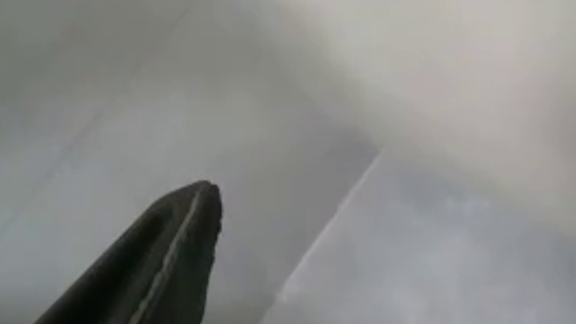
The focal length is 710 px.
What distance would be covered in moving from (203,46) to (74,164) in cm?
16.1

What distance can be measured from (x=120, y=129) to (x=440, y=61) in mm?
338

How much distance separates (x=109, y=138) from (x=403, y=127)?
27.3 cm

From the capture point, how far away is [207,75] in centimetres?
74.1

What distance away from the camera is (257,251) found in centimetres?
89.2

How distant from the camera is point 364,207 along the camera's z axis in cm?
96.0

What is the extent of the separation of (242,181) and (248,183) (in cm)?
1.2

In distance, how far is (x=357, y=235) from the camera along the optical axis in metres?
0.95

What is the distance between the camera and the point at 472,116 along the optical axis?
0.53 meters

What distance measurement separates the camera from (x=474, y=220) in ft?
2.85

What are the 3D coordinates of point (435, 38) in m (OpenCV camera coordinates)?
(0.098, -0.082, 0.464)

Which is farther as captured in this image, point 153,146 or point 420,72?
point 153,146

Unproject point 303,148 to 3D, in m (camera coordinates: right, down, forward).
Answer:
(0.021, -0.015, 0.868)

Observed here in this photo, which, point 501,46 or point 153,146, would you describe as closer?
point 501,46

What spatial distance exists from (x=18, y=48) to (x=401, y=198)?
1.629ft

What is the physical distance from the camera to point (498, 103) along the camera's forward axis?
0.47 metres

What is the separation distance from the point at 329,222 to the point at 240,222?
148 millimetres

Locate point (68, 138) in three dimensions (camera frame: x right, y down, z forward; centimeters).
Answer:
(-18.7, -1.9, 67.8)

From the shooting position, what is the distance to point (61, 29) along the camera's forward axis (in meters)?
0.64

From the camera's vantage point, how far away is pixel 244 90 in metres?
0.78
